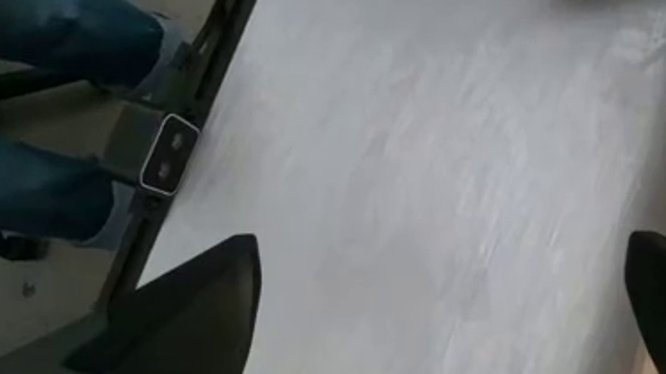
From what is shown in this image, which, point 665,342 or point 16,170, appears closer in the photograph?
point 665,342

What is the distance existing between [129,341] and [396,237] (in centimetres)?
28.2

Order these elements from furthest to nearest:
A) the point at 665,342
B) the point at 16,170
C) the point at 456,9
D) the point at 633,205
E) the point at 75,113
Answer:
the point at 75,113
the point at 16,170
the point at 456,9
the point at 633,205
the point at 665,342

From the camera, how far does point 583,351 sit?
32.2cm

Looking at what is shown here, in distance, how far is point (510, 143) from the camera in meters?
0.342

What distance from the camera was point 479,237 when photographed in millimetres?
337

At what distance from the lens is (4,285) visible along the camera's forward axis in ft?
4.062

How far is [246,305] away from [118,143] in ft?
0.793

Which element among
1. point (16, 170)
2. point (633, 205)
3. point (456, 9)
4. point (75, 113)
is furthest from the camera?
point (75, 113)

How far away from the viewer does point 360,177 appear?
350 millimetres

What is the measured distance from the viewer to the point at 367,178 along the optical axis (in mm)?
350

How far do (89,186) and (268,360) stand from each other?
2.130ft

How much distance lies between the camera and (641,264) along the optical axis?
0.101 meters

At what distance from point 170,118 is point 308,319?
138 millimetres

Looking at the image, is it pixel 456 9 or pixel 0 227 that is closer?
pixel 456 9

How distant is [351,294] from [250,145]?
0.110m

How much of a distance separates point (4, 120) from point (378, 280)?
1.186 metres

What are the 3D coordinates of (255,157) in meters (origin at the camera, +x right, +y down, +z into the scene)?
(-0.046, -0.018, 0.359)

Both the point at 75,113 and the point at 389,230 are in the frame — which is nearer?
the point at 389,230

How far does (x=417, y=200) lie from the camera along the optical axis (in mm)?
344

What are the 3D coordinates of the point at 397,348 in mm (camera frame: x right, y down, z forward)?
(38, 94, 335)

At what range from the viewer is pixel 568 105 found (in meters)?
0.341

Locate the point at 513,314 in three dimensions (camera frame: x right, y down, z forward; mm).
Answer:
(106, 74, 329)
